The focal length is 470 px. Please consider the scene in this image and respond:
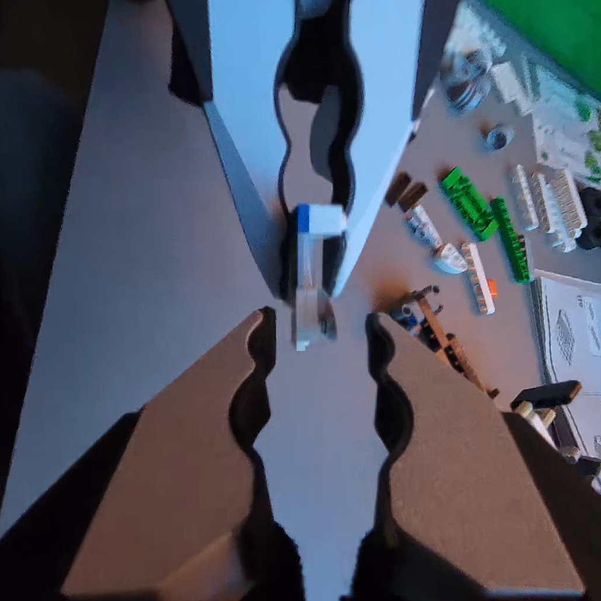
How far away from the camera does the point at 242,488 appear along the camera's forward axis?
0.07 meters

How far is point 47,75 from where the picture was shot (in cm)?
102.8

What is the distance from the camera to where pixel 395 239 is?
0.32 m

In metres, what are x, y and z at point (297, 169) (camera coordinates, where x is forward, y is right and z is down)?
(0.302, 0.000, -0.075)

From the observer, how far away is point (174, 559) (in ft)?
0.21

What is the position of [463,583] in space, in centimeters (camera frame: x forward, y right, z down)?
(5.8, 2.2, 3.9)

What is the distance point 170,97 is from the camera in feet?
0.90

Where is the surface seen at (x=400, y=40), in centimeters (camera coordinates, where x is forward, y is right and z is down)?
(16.1, 3.3, -7.9)

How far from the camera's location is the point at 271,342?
136 millimetres

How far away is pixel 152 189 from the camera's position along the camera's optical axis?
0.825 ft

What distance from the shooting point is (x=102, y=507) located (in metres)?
0.07

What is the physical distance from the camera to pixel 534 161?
441 millimetres
